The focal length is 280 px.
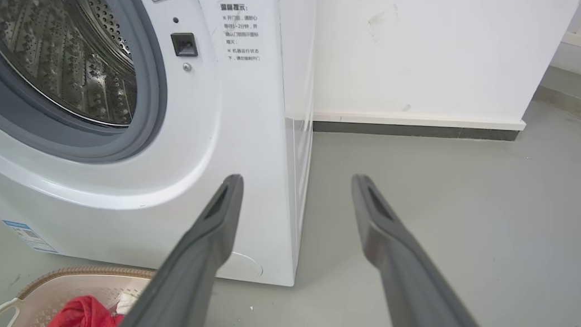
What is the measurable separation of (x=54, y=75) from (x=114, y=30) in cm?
19.3

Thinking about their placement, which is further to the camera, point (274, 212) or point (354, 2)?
point (354, 2)

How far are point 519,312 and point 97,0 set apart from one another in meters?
1.127

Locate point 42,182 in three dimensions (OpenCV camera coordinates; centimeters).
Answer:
(-41.5, 3.1, 45.1)

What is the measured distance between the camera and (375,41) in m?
0.788

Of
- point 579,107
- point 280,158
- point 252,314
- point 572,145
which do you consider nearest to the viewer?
point 280,158

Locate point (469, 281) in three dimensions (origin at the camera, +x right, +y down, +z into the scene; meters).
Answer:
(0.369, 0.244, 0.553)

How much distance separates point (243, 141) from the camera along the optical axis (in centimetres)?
31.7

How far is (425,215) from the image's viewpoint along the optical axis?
2.280ft

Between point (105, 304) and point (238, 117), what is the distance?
46.5 cm

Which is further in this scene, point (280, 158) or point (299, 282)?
point (299, 282)

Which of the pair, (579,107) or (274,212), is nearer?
(274,212)

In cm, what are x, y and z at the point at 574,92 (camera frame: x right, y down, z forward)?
(112.6, -28.1, 103.6)

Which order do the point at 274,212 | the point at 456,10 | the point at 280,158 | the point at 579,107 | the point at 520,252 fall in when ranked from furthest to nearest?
the point at 579,107 > the point at 456,10 > the point at 520,252 > the point at 274,212 > the point at 280,158

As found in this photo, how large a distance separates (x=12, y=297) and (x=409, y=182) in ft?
3.277

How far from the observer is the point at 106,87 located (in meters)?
0.662

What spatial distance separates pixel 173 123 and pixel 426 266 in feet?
1.097

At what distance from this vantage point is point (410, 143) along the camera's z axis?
3.042 ft

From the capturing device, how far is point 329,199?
2.484ft

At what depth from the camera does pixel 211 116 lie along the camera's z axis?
318 mm

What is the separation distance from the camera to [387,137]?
0.961 m

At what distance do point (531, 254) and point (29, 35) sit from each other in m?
1.167

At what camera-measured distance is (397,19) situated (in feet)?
2.438
